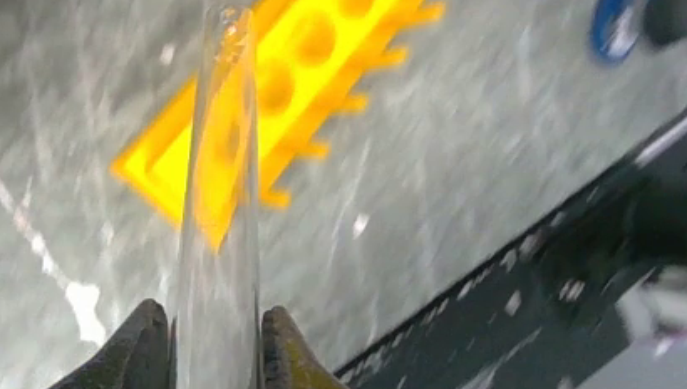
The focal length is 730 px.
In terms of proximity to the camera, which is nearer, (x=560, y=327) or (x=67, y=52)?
(x=67, y=52)

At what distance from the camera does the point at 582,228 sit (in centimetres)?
53.7

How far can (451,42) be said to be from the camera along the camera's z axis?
0.487 m

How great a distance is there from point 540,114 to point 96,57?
30.4 centimetres

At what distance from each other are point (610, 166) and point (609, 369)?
15.2 cm

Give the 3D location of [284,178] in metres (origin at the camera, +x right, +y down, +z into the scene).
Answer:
(-0.037, -0.009, 0.439)

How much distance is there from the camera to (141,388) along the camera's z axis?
9.4 centimetres

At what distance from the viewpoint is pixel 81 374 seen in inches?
3.74

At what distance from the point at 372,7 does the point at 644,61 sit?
0.291 meters

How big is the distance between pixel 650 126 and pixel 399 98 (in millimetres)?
216

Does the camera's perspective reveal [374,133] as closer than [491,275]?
Yes

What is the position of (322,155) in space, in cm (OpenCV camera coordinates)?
(-1.5, -2.4, 45.0)

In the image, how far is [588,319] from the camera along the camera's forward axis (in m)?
0.547

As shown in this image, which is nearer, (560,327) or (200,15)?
(200,15)

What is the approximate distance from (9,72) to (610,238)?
1.363ft

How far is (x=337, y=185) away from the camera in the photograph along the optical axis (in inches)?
18.00

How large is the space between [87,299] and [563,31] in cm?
36.7

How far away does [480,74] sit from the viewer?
499mm

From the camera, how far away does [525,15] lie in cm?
51.2

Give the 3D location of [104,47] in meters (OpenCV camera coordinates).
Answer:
(-0.131, -0.080, 0.387)

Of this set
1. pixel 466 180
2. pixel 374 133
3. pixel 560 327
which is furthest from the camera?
pixel 560 327

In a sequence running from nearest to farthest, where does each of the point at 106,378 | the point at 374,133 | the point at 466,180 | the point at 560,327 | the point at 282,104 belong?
the point at 106,378 < the point at 282,104 < the point at 374,133 < the point at 466,180 < the point at 560,327

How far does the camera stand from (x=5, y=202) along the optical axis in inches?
14.49
